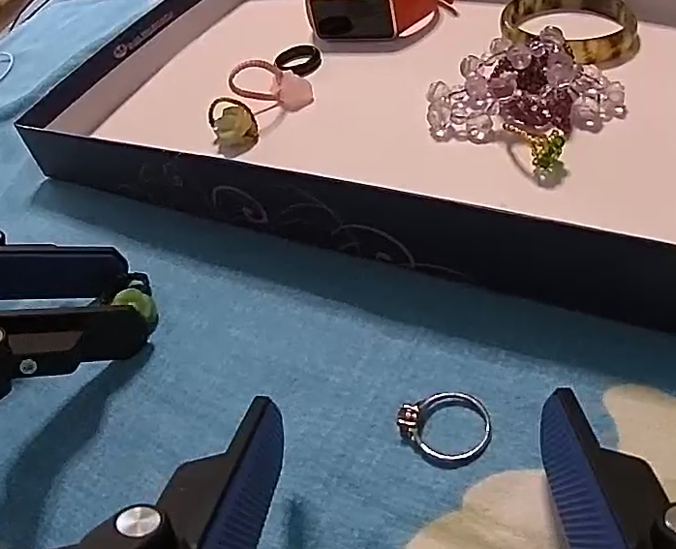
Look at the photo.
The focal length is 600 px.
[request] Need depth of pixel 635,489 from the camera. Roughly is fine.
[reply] roughly 3 inches
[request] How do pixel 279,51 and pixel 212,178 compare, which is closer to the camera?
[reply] pixel 212,178
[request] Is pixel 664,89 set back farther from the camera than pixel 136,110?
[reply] no
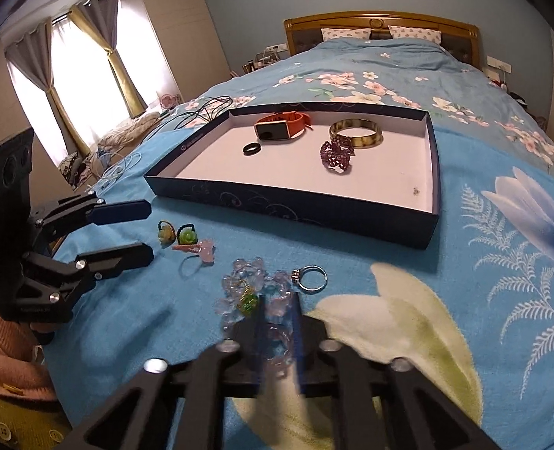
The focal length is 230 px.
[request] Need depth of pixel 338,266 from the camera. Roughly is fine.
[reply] roughly 6 inches
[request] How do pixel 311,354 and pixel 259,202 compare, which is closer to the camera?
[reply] pixel 311,354
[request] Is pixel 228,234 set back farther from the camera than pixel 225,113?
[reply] no
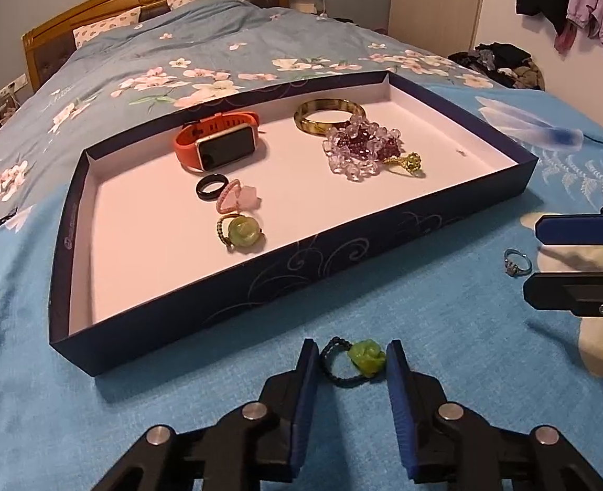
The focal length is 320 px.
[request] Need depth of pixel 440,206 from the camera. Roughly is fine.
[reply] roughly 6 inches
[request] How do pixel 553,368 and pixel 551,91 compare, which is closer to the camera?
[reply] pixel 553,368
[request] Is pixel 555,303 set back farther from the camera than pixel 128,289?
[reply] no
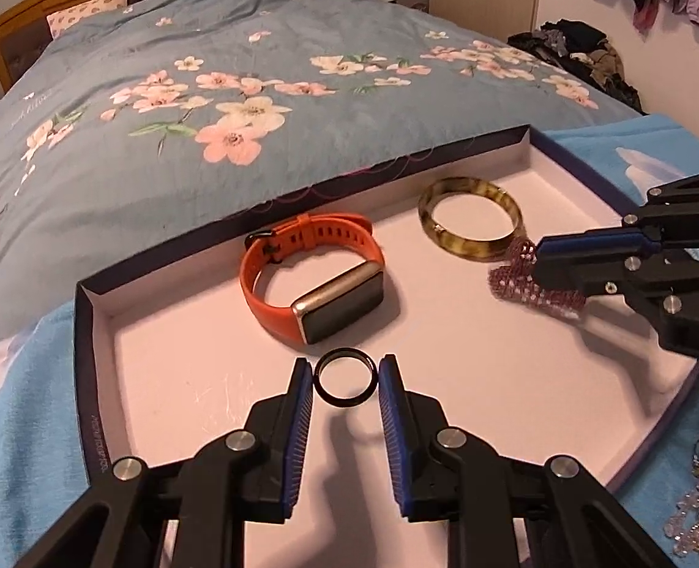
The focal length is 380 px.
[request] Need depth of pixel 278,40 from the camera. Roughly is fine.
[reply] roughly 30 inches
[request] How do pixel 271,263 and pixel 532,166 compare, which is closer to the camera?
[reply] pixel 271,263
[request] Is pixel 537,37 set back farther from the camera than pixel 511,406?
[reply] yes
